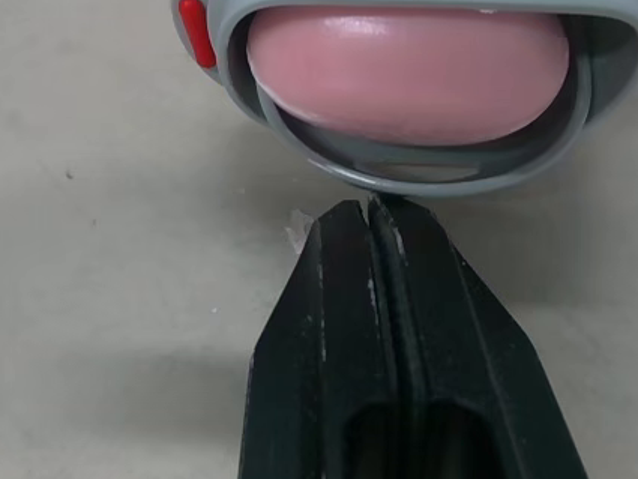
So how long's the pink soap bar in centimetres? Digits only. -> 4.2
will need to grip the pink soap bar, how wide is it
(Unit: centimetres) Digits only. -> 1.7
